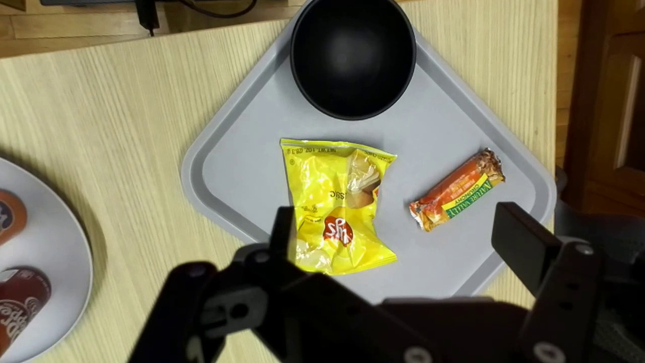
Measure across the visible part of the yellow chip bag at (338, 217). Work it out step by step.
True span ≈ 15.6 cm
Opposite edges: (337, 141), (339, 275)
Apparent span = sqrt((339 - 337)^2 + (275 - 141)^2) = 134 px
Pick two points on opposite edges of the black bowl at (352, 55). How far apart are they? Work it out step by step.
True span ≈ 12.2 cm
Opposite edges: (289, 60), (416, 60)
Apparent span = 416 - 289 = 127 px
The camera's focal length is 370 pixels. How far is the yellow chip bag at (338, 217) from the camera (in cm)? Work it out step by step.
Depth = focal length * true span / apparent span = 370 * 15.6 / 134 = 43.1 cm
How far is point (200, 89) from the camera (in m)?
0.393
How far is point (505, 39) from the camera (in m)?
0.435
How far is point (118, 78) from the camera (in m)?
0.377
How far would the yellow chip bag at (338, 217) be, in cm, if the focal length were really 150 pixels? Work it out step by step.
Depth = focal length * true span / apparent span = 150 * 15.6 / 134 = 17.5 cm
